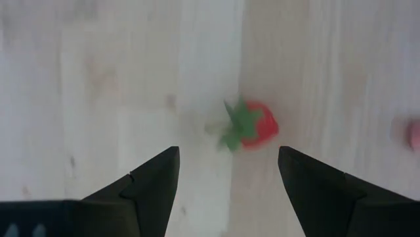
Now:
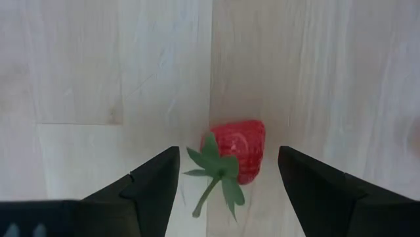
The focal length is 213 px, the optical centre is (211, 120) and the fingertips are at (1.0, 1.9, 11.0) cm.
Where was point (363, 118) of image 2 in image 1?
[354, 113]
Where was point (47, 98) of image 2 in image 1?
[127, 90]
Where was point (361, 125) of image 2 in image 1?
[353, 119]
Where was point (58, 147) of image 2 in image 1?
[130, 125]
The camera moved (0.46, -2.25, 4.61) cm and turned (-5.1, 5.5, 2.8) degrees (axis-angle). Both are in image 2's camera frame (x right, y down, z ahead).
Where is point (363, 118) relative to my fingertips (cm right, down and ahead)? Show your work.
Same point in image 1: (354, 113)
Lens distortion: small
Corrected for the turn = (354, 113) rotated by (5.1, -5.5, -2.8) degrees = (326, 89)
Disparity in x = 326 - 363 = -37 px
Pixels from centre = 326 - 211 = 115 px
Depth = (focal length * move right - pixels from centre * move ahead) / disparity = (213 * 0.46 - 115 * 4.61) / (-37) = (97.98 - 530.15) / (-37) = -432.17 / (-37) = 11.7 cm
Right of the camera: about 8.5 cm
Down from the camera: about -0.1 cm
Offset = (right, down, depth) - fingertips = (8.5, -0.1, 11.7) - (1.0, 1.9, 11.0) = (7.5, -2.0, 0.7) cm
Between the fingers? no
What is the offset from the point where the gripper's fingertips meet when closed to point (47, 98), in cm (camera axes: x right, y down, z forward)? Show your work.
Same point in image 1: (127, 90)
Lens distortion: small
Corrected for the turn = (127, 90) rotated by (5.1, -5.5, -2.8) degrees = (99, 73)
Disparity in x = 99 - 47 = 52 px
Pixels from centre = 99 - 211 = -112 px
Depth = (focal length * move right - pixels from centre * move ahead) / disparity = (213 * 0.46 - (-112) * 4.61) / 52 = (97.98 - (-516.32)) / 52 = 614.3 / 52 = 11.8 cm
Right of the camera = (x - centre x) * depth / focal length = (47 - 211) * 11.8 / 213 = -9.1 cm
Down from the camera = (y - centre y) * depth / focal length = (98 - 120) * 11.8 / 213 = -1.2 cm
Offset = (right, down, depth) - fingertips = (-9.1, -1.2, 11.8) - (1.0, 1.9, 11.0) = (-10.1, -3.1, 0.8) cm
Between the fingers? no
